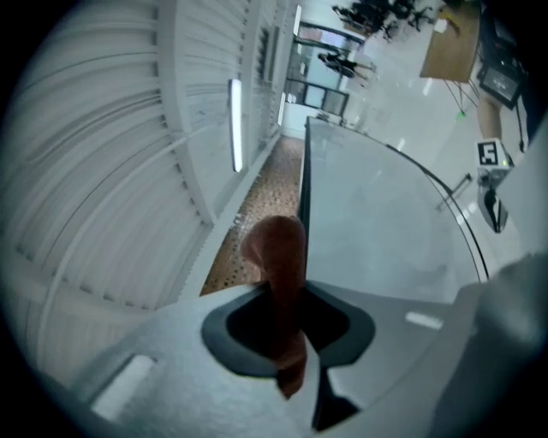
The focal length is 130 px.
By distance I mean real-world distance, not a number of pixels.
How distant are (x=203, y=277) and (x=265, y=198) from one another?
1.663 m

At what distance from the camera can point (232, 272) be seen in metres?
1.519

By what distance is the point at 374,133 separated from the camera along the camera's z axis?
2.387 meters

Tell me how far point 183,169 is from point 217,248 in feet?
3.539

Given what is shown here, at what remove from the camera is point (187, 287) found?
1.264 meters

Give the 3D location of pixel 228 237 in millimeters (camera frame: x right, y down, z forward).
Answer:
(-775, 259, 1808)

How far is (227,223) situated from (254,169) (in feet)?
5.101

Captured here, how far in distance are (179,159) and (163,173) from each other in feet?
0.803

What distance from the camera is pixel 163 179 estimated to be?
96.2cm

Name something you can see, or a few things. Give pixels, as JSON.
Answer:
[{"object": "cloth", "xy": [276, 252]}, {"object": "long lamp", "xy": [235, 123]}]

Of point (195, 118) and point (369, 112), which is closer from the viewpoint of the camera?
point (195, 118)

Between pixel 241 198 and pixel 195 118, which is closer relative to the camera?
pixel 195 118

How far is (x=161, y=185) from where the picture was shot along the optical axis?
37.40 inches

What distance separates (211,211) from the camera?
1.719 meters

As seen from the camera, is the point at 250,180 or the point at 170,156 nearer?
the point at 170,156

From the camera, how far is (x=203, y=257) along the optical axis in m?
1.541

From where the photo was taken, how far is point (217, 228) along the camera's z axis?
5.996 ft

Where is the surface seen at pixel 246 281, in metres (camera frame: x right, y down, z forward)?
(-0.433, 0.755, 1.482)
